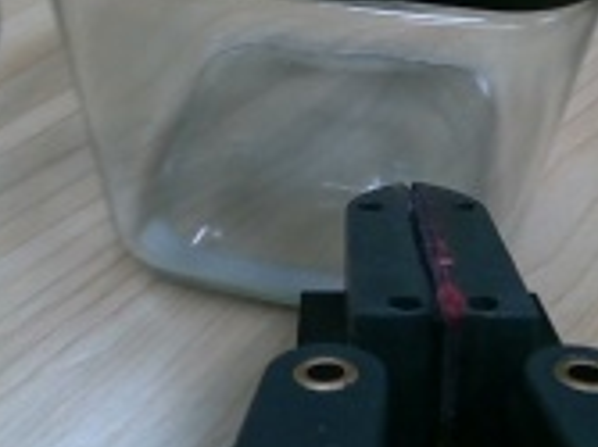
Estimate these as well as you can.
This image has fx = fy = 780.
**Depth to the spot at pixel (162, 434), please. (Unit: inches)**
4.9 in

**Judge whether the spot at pixel (263, 302) lies more than 4.1 in away from the camera.**
Yes

**Depth reading at the spot at pixel (51, 212) in inches?**
6.0 in

**Which is the far one, the spot at pixel (563, 159) or the spot at pixel (288, 341)?**
The spot at pixel (563, 159)

**distance camera the spot at pixel (316, 445)
(Unit: inches)**
2.5 in

**Need depth of the spot at pixel (84, 169) from the camera. (Unit: inches)**
6.3 in

**Tell me the distance between the spot at pixel (162, 434) and the spot at pixel (288, 341). (Unit: inches)**
1.0 in

